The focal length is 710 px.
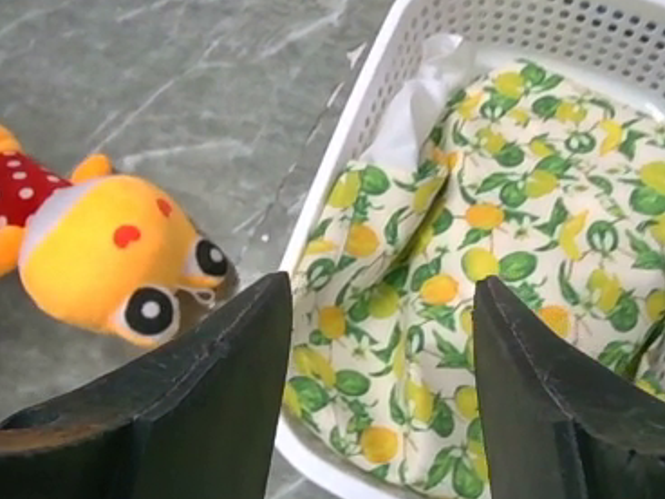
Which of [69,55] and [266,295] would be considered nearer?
[266,295]

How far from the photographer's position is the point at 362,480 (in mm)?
368

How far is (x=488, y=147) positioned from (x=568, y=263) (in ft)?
0.334

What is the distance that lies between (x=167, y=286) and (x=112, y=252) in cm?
4.0

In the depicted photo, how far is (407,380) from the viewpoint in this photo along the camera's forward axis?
0.388 m

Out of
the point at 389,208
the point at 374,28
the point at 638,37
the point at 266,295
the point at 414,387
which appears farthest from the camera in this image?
the point at 374,28

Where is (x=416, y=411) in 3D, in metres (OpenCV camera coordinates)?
(0.045, 0.086, 0.381)

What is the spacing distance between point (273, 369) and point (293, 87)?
0.436 metres

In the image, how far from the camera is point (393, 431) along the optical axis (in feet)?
1.280

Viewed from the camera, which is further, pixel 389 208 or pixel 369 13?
pixel 369 13

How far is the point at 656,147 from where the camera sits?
410mm

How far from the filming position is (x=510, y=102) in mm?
475

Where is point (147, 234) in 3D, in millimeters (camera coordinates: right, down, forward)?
(-109, -10, 435)

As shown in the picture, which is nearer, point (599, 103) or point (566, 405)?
point (566, 405)

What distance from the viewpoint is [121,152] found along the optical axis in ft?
1.780

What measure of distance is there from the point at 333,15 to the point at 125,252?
25.9 cm

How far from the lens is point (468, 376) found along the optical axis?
39.3 centimetres

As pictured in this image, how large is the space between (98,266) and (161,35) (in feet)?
0.765

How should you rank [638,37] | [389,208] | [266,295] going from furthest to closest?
[638,37], [389,208], [266,295]

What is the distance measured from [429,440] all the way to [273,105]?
0.924ft

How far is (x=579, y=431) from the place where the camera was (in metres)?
0.069

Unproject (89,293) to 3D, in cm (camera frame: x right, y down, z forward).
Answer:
(-13.9, 2.5, 42.6)

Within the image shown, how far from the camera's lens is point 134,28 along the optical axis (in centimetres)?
57.7
